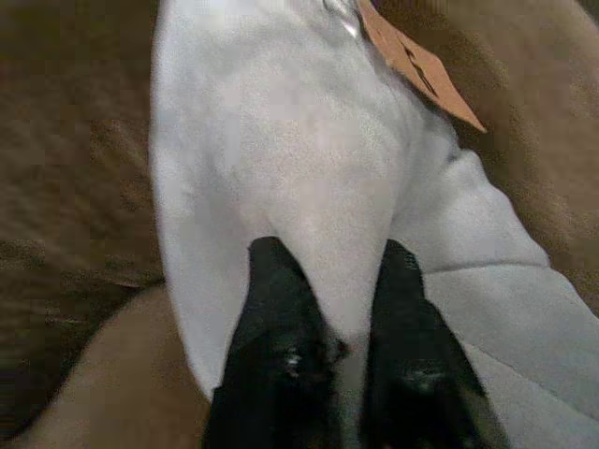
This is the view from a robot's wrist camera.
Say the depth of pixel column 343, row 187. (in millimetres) ~73 mm.
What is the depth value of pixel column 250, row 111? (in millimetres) ~98 mm.
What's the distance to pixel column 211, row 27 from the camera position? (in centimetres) ~12.1 cm.
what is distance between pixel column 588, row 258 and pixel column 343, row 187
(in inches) ~8.1 in.
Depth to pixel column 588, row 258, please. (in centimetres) ~20.8 cm.
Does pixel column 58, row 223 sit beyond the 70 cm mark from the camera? No.
